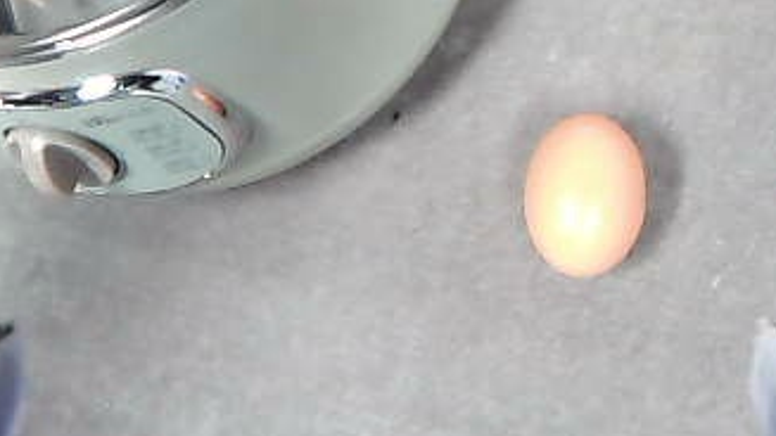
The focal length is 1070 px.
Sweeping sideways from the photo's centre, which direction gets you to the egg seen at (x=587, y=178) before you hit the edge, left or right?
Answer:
right
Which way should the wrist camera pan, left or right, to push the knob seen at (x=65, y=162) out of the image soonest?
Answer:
right
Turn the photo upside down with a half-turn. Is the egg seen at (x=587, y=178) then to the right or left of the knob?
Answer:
left
